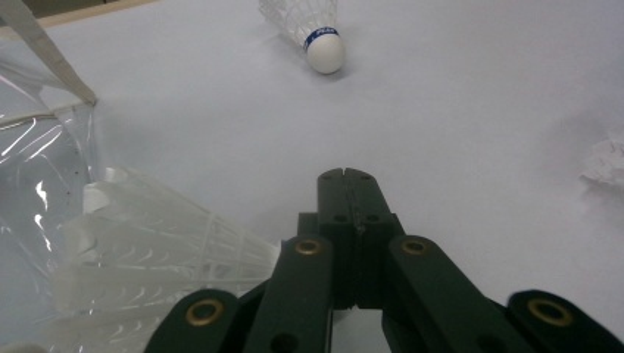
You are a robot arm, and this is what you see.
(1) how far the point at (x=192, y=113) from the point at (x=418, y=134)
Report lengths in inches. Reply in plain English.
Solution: The segment joining the point at (x=192, y=113) and the point at (x=418, y=134) has a length of 5.4 inches.
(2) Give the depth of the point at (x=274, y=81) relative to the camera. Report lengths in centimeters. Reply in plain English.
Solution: In this image, the depth of the point at (x=274, y=81) is roughly 22.0 centimeters.
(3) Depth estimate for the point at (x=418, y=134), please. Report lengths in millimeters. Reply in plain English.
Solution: The z-distance from the camera to the point at (x=418, y=134) is 179 millimeters.
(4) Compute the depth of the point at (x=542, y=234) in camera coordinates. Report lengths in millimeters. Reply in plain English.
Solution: From where the picture was taken, the point at (x=542, y=234) is about 135 millimeters away.
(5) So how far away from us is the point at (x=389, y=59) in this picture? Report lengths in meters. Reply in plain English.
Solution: The camera sees the point at (x=389, y=59) at a depth of 0.230 meters.
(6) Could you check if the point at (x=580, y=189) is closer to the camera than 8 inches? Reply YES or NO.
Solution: YES
